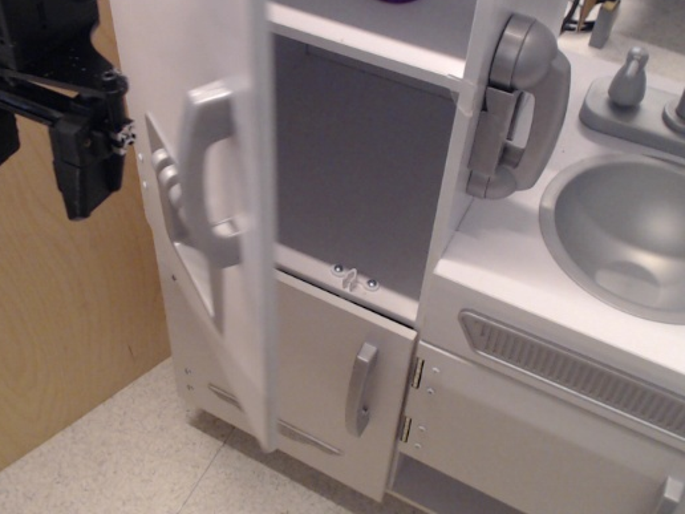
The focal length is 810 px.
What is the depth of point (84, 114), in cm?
29.3
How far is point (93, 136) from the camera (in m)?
0.30
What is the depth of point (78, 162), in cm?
29.8
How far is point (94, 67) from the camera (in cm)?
29.2
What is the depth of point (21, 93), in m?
0.31
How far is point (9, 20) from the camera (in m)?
0.28
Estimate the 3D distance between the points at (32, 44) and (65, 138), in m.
0.04
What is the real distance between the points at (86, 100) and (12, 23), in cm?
3.7
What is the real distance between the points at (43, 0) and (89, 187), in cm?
7.1
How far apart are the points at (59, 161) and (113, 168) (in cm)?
3.0
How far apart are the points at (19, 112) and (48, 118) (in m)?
0.02
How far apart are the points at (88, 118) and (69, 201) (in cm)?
4.2
